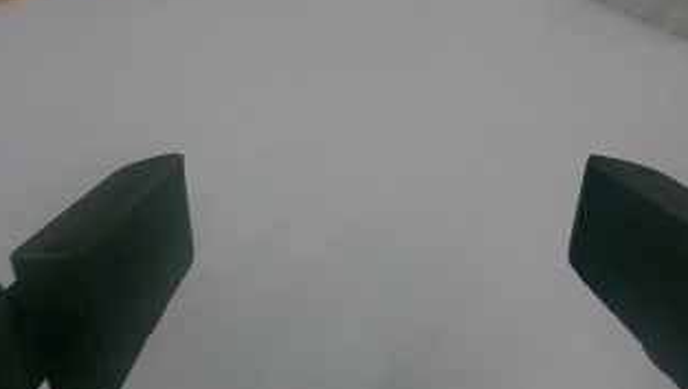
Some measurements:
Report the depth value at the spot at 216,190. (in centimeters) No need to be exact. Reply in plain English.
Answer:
From the viewpoint of this photo, the spot at 216,190 is 22 cm away.
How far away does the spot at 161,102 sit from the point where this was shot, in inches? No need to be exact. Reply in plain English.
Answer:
From the viewpoint of this photo, the spot at 161,102 is 10 in away.
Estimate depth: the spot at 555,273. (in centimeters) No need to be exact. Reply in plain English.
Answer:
In this image, the depth of the spot at 555,273 is roughly 21 cm.
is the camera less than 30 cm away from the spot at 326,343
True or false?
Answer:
True.
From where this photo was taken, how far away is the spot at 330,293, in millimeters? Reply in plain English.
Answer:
Seen from the camera, the spot at 330,293 lies at a depth of 193 mm.
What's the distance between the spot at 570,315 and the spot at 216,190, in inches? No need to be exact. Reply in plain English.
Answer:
The actual distance between the spot at 570,315 and the spot at 216,190 is close to 6 in.
